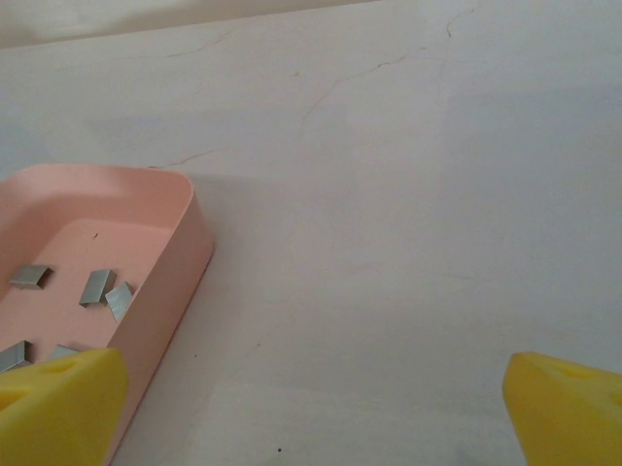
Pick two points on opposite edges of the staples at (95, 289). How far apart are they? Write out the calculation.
Actual size ≈ 2.2 cm
Edge pixels: (88, 305), (106, 269)
Size in pixels = √((106 − 88)² + (305 − 269)²) = 40 px
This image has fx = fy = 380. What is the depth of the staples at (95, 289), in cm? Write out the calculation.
Depth = focal length × actual size ÷ size in pixels = 380 × 2.2 ÷ 40 = 20.9 cm
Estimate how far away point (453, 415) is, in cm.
14.0
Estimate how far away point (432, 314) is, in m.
0.165
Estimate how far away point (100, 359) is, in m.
0.085
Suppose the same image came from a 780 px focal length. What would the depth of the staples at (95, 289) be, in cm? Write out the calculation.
Depth = focal length × actual size ÷ size in pixels = 780 × 2.2 ÷ 40 = 42.9 cm
